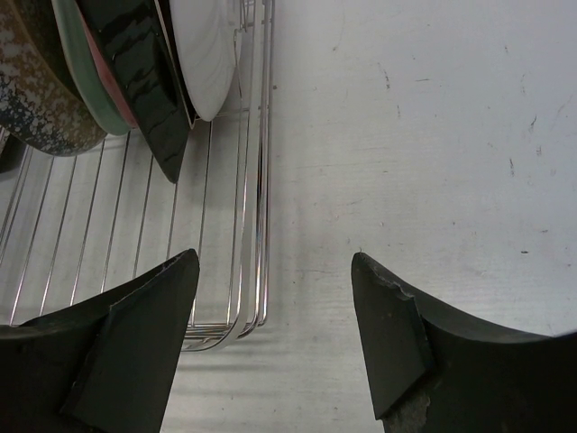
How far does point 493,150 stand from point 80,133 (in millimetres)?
331

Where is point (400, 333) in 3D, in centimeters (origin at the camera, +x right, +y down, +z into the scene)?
(2.8, 2.8, 8.9)

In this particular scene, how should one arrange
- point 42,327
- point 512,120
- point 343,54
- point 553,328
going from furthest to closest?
point 343,54 → point 512,120 → point 553,328 → point 42,327

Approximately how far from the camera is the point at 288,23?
38.7cm

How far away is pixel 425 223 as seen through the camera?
10.98 inches

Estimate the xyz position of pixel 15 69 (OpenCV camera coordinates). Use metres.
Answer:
(-0.159, -0.089, 0.203)

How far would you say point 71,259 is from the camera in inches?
13.75

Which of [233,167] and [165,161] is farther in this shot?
[233,167]

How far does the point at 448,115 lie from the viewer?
0.30 metres

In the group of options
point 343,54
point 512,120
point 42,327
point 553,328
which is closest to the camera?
point 42,327

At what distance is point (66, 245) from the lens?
35.6 centimetres

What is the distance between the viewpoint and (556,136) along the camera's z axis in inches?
10.88

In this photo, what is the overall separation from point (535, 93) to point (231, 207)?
27.8 centimetres

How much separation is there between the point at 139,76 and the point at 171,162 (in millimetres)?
94

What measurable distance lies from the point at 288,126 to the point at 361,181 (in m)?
0.09

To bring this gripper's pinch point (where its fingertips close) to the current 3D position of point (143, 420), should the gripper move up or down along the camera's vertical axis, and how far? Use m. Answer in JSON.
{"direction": "down", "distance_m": 0.038}

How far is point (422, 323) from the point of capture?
78 mm

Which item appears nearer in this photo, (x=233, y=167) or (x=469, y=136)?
(x=469, y=136)

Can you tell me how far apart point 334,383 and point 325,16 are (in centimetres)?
36.0

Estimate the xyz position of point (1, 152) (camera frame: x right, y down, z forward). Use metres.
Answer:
(-0.349, -0.084, 0.423)

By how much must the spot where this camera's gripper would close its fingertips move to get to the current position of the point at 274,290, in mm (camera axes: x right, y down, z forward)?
(-6, 40, 140)

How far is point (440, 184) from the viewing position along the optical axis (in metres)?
0.29

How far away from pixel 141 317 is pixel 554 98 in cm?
34.7

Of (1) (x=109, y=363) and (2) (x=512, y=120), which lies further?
(2) (x=512, y=120)

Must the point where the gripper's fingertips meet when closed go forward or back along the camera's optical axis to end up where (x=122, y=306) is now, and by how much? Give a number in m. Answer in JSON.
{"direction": "back", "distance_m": 0.063}

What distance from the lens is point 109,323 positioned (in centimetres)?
7.6

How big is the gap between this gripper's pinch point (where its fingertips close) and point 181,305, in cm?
4.2
